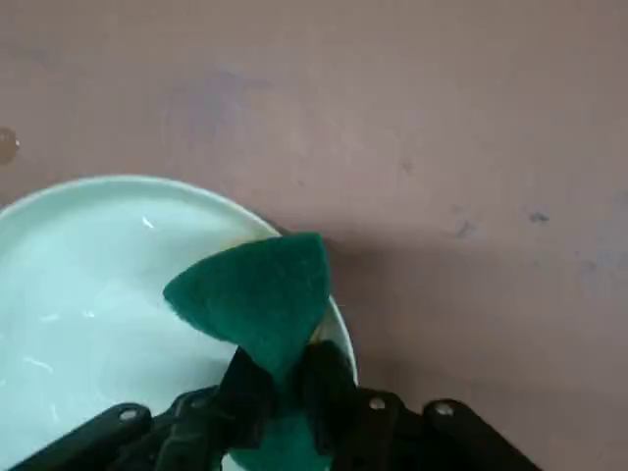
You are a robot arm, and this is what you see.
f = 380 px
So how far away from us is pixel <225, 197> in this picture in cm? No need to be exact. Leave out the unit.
17
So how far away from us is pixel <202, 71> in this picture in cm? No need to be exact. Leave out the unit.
16
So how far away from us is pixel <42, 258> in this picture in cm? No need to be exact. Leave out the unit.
17
